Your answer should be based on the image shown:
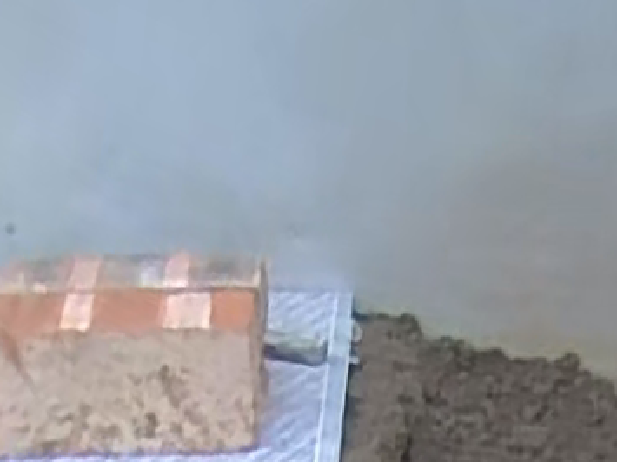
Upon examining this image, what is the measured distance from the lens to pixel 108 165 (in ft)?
3.633

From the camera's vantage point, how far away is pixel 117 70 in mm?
978

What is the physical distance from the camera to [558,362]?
3.584ft

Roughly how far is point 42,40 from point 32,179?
19.8cm

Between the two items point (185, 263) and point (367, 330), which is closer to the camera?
point (185, 263)

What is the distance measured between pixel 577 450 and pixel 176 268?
0.371 metres

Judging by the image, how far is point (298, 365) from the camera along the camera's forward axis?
0.990 meters

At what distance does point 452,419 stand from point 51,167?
413mm

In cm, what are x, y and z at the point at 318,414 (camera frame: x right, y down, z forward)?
(0.8, 13.9, 93.8)

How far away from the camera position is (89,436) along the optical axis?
0.905 metres

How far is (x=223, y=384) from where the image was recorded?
877 millimetres

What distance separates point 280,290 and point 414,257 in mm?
368

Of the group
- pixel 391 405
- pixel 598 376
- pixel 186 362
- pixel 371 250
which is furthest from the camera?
pixel 371 250

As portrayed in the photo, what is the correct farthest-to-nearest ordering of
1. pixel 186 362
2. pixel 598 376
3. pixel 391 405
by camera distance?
1. pixel 598 376
2. pixel 391 405
3. pixel 186 362

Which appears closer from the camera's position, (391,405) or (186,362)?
(186,362)

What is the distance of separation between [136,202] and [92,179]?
0.044 meters

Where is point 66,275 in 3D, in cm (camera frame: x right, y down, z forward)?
(-17.3, 3.2, 91.0)

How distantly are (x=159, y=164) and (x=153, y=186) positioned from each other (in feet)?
0.107

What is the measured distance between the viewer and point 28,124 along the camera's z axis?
106.3 centimetres

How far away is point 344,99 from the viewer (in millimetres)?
1080

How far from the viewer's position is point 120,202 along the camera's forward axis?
1.142 m

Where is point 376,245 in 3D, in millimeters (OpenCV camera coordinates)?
(77, 17, 1411)

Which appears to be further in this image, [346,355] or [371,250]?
[371,250]
